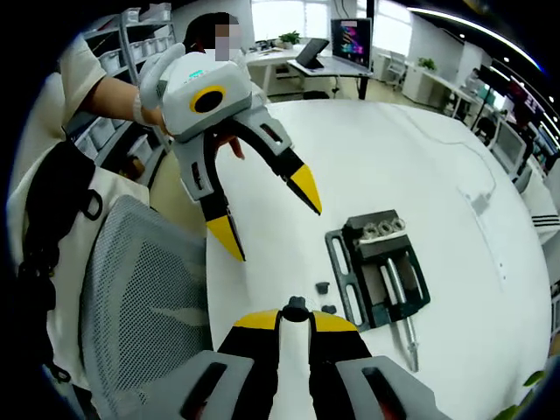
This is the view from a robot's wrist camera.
lens-to-point (270, 77) distance: 200.7 centimetres
range to point (224, 196): 16.1 centimetres
depth to point (338, 199): 31.2 centimetres
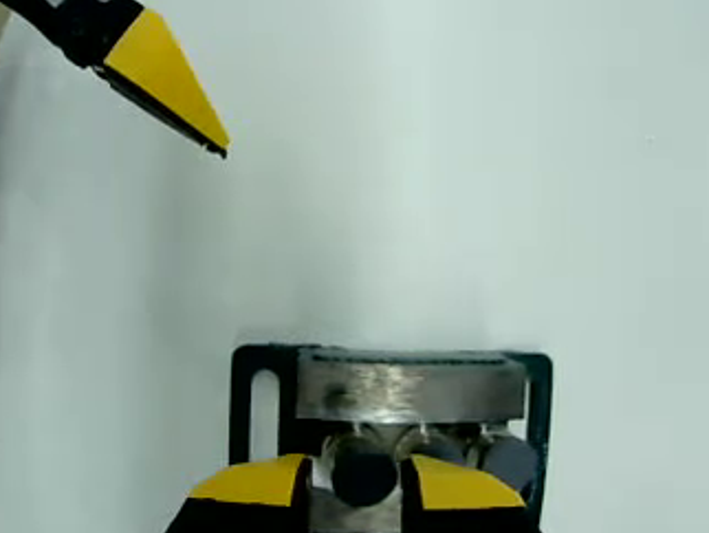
lens-to-point (128, 373) distance: 18.6 centimetres
range to the dark rubber stopper @ (360, 474): 11.8 centimetres
depth to point (45, 51): 20.6 centimetres
